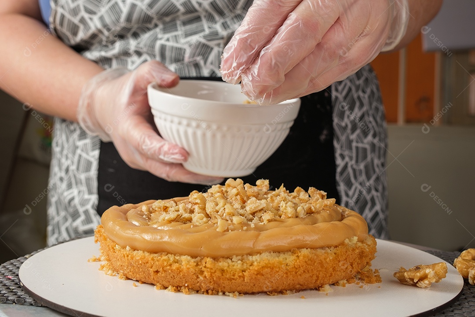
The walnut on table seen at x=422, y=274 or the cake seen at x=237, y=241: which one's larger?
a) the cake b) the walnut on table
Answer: a) the cake
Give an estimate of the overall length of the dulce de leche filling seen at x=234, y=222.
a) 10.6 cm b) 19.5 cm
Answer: b) 19.5 cm
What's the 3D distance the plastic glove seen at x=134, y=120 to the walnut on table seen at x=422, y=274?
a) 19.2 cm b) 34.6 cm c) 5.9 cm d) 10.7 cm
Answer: b) 34.6 cm
